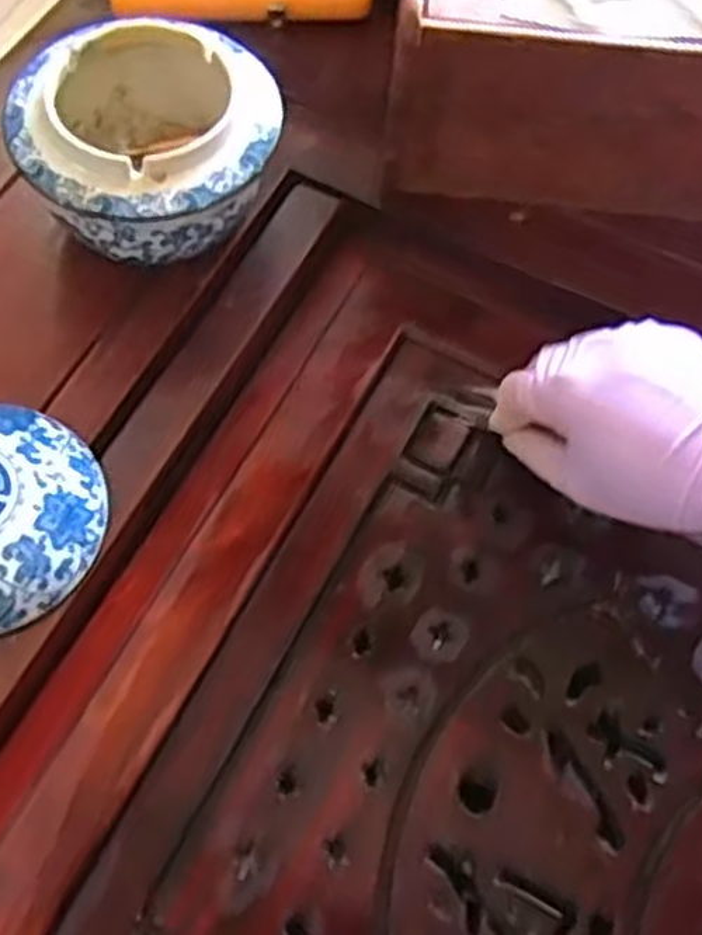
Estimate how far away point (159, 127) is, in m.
0.43
